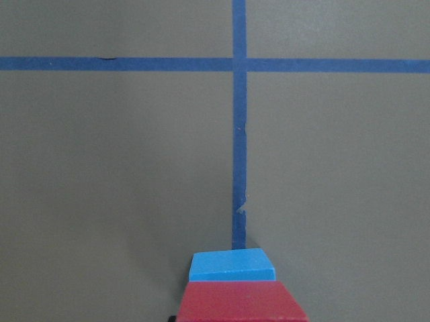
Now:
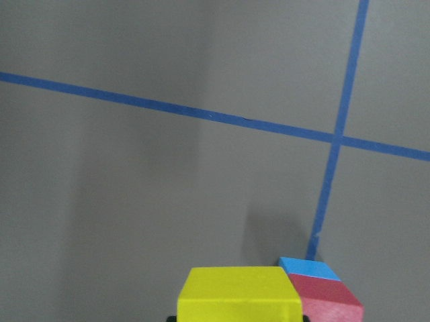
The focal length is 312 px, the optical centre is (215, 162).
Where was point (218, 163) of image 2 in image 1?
[73, 131]
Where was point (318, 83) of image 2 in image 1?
out of view
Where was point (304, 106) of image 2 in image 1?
[184, 26]
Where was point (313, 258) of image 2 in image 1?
[243, 245]
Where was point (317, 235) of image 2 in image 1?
[242, 209]
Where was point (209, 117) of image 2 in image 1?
[49, 66]
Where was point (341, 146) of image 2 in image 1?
[248, 73]
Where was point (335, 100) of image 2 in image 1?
[227, 11]
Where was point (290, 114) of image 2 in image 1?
[167, 41]
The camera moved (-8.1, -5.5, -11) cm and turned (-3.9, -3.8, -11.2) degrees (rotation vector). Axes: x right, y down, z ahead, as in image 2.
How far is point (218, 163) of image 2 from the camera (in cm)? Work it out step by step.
In image 1: (73, 131)
Lens distortion: small
Without the rotation = (73, 131) rotated by (3.9, 3.8, 11.2) degrees = (106, 86)
Shift in x = 106 − 218 = -112 px
Pixels from centre = 106 − 215 = -109 px
Depth = (focal length × move right − pixels from centre × move ahead) / shift = (312 × (-8.1) − (-109) × (-11)) / (-112) = (-2527.2 − 1199) / (-112) = -3726.2 / (-112) = 33.3 cm
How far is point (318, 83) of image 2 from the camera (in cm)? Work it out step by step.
In image 1: out of view, so can't triangulate
Depth by eye ≈ 32.7 cm
